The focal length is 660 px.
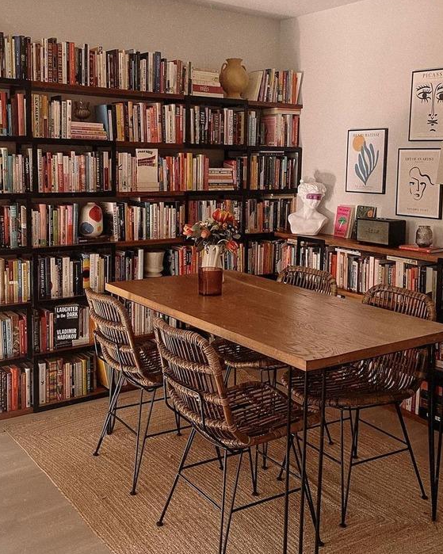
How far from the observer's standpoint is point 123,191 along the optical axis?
4484 mm

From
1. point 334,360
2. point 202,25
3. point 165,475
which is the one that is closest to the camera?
point 334,360

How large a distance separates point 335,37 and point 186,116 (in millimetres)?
1314

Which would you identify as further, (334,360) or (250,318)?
(250,318)

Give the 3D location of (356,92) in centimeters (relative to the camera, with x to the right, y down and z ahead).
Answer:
(100, -137, 489)

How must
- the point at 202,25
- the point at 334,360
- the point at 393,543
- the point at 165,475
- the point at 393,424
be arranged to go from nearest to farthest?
the point at 334,360
the point at 393,543
the point at 165,475
the point at 393,424
the point at 202,25

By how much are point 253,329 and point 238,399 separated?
1.05 ft

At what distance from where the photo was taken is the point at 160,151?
482 centimetres

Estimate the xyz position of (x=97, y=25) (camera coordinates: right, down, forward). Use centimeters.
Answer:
(-86, -173, 446)

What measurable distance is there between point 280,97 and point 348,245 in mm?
1439

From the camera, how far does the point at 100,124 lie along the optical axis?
4330mm

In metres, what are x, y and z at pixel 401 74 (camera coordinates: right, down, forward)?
(1.24, -1.39, 4.55)

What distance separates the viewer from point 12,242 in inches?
160

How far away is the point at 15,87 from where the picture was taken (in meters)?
3.99

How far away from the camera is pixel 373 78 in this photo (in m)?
4.74

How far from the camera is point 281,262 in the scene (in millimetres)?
5385

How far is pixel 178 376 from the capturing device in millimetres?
2666

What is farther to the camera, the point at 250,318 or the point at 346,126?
the point at 346,126

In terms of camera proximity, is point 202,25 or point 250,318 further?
point 202,25

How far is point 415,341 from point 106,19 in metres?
3.14

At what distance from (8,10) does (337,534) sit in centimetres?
354

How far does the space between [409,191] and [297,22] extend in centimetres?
178

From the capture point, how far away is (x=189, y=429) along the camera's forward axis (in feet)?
13.0
